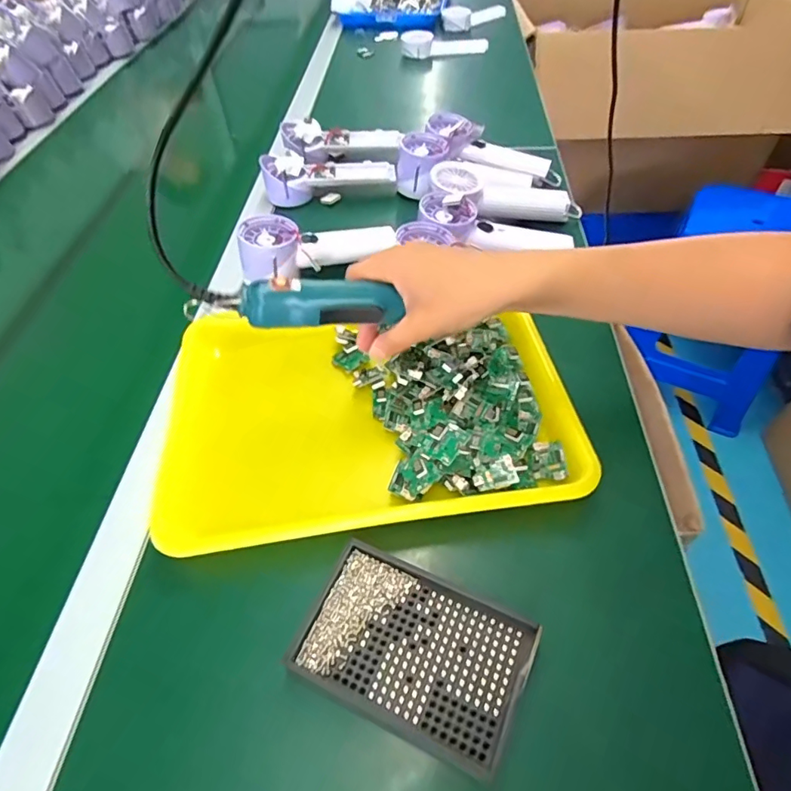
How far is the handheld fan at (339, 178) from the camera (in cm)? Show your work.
Edge pixels: (263, 182), (396, 177)
Physical size across the line of sight ~ 18.0 cm
Size in pixels = sqrt((396 - 263)**2 + (182 - 177)**2) = 133 px
Focal length ~ 500 px
Depth = focal length * physical size / size in pixels = 500 * 18.0 / 133 = 67.7 cm
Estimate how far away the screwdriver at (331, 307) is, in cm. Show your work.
Edge pixels: (238, 305), (404, 304)
Physical size across the line of sight ~ 12.3 cm
Size in pixels = sqrt((404 - 238)**2 + (305 - 304)**2) = 166 px
Depth = focal length * physical size / size in pixels = 500 * 12.3 / 166 = 37.0 cm
